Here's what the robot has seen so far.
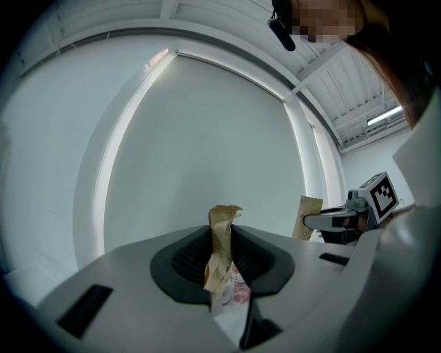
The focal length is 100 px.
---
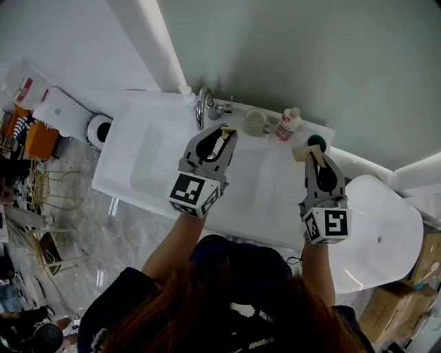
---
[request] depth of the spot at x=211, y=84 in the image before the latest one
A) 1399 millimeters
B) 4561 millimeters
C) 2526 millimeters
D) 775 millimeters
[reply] D
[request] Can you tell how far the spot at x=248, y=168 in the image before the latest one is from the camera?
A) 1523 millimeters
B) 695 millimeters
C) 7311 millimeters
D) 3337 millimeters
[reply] B
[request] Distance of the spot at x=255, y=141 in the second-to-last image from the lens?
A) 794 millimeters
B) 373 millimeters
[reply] A
